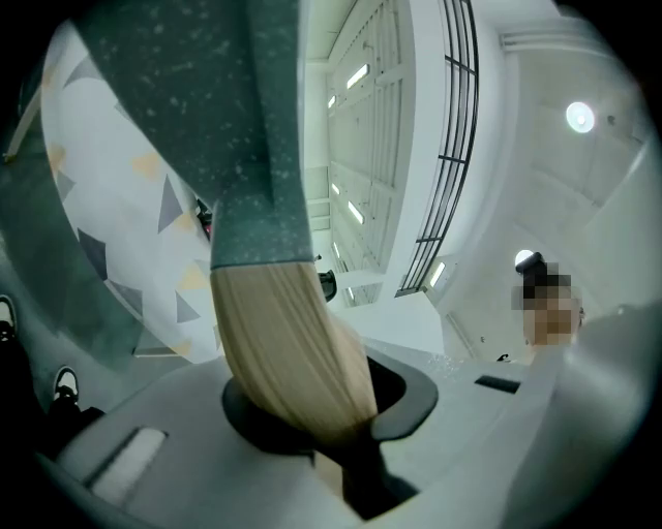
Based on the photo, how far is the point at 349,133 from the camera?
144.27 inches

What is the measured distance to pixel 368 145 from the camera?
290.7 centimetres

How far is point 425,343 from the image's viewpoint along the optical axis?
8.760 ft

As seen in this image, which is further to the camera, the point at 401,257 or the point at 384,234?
the point at 384,234

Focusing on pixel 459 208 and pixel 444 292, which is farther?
pixel 444 292

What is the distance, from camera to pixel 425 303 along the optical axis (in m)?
3.323

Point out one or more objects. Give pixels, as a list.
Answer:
- handle (284, 341)

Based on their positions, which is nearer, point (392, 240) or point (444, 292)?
point (392, 240)

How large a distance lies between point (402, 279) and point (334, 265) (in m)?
4.443

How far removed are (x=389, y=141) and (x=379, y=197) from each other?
111.3 centimetres

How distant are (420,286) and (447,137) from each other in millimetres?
3261

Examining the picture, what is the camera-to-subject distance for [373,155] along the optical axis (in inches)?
110.97

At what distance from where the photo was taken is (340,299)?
5.757 metres

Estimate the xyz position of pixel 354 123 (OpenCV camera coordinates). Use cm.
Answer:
(59.7, -360.7, 321.3)

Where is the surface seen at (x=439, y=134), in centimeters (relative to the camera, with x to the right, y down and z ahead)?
(132.7, -158.0, 136.4)

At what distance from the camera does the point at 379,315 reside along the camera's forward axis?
3.156m

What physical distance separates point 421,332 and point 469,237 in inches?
99.43

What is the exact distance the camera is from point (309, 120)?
4.517 meters
